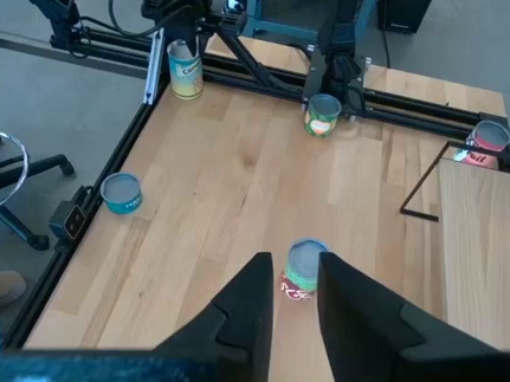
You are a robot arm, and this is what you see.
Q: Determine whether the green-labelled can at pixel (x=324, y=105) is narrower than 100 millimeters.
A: Yes.
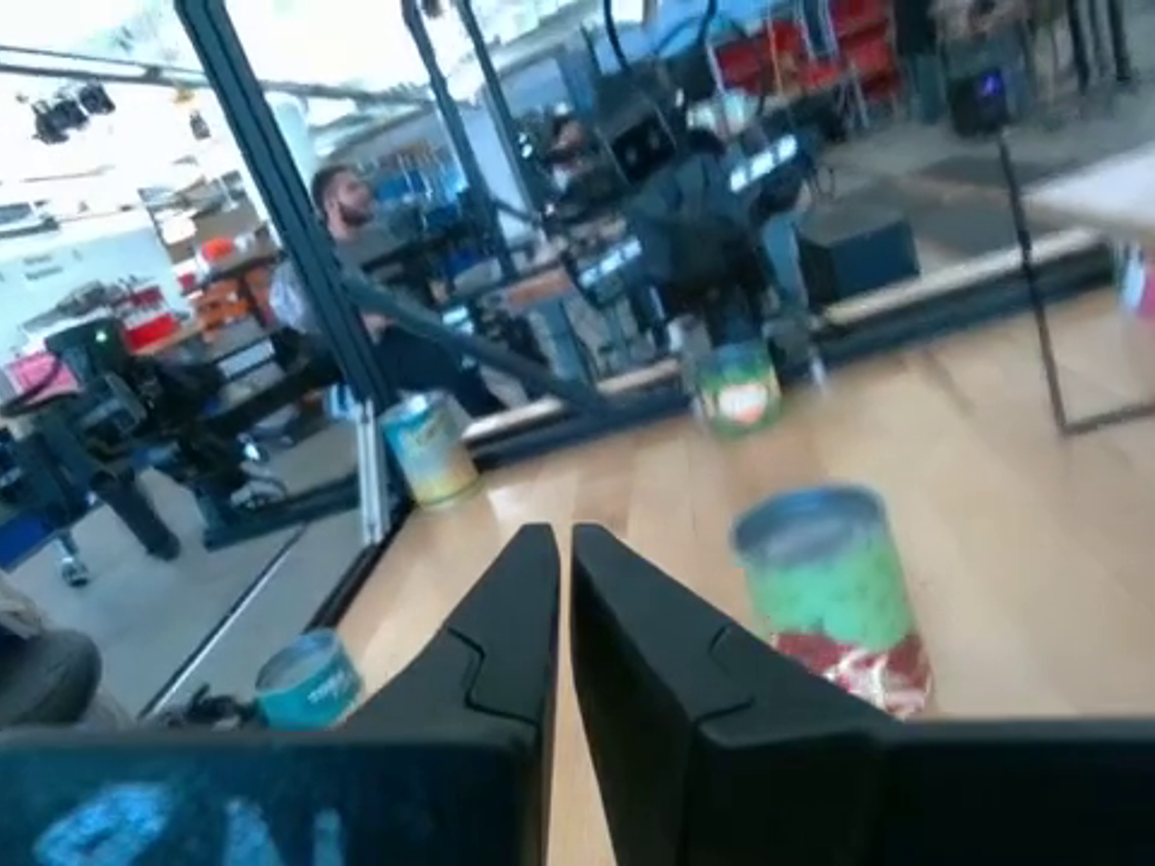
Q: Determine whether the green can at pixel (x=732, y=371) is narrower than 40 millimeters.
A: No.
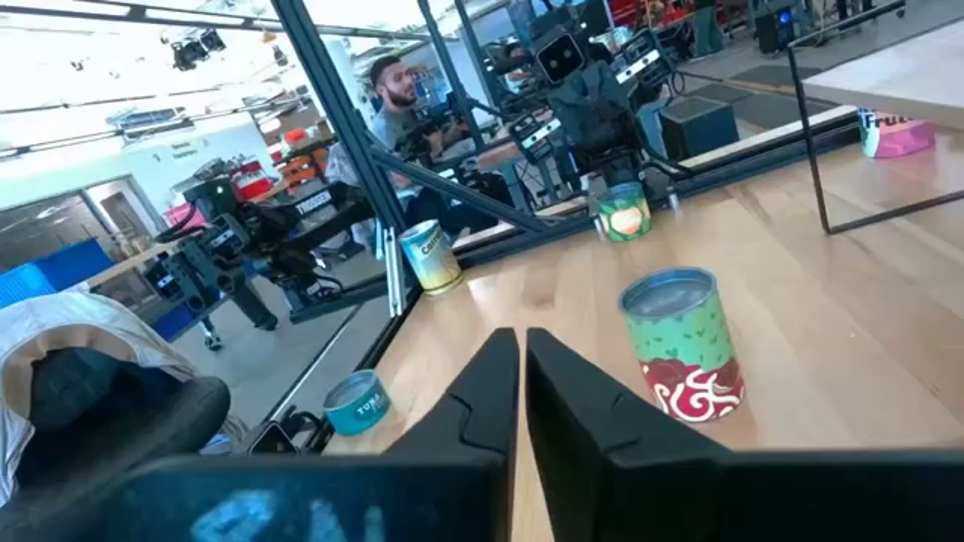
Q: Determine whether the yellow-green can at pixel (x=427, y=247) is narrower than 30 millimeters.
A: No.
